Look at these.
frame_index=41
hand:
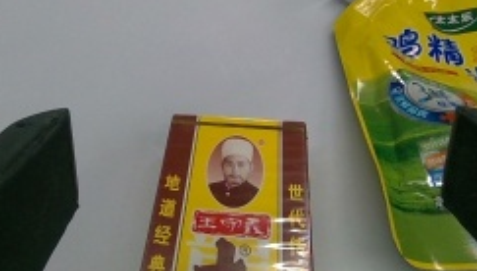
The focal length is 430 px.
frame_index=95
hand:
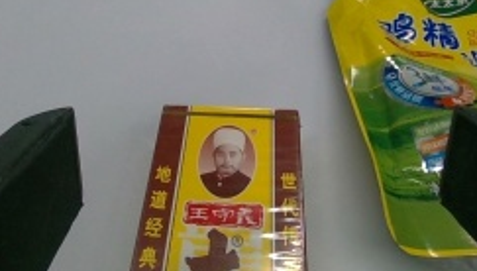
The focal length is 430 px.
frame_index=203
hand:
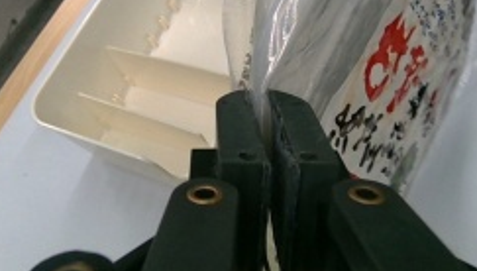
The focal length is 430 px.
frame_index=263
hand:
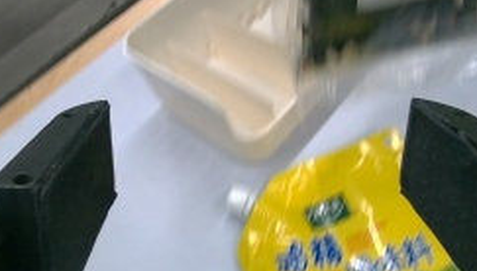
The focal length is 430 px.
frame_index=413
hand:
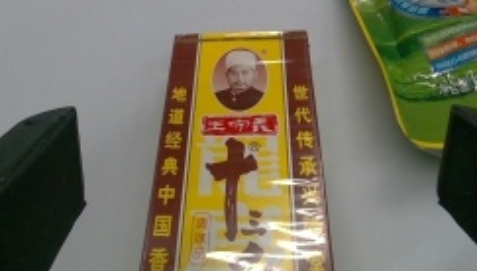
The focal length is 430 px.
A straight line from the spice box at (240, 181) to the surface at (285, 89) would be 4.3 cm long.
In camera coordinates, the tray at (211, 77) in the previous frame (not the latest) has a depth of 36.2 cm.
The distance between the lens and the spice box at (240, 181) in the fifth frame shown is 14.6 cm.
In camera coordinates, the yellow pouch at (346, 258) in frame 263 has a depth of 30.4 cm.
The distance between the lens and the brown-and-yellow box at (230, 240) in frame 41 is 15.3 cm.
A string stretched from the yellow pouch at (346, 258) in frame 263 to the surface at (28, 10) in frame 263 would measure 174.7 cm.
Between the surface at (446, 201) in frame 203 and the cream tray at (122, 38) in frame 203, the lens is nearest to the surface at (446, 201) in frame 203.
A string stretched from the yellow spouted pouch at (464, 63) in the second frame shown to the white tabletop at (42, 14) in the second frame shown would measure 24.2 cm.
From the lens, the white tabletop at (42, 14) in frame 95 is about 25.5 cm away.
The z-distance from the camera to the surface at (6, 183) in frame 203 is 40.5 cm.
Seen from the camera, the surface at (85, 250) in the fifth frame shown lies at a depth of 15.9 cm.
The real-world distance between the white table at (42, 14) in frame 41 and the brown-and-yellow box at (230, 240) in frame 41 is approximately 20.2 cm.
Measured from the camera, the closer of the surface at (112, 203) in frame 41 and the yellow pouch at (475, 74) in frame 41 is the surface at (112, 203) in frame 41.
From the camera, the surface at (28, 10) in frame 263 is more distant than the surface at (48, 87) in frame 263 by 117.1 cm.
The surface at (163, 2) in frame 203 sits 44.1 cm from the camera.
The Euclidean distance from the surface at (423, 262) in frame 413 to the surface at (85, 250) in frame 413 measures 12.0 cm.
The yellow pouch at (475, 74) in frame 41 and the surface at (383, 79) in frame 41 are 6.3 cm apart.
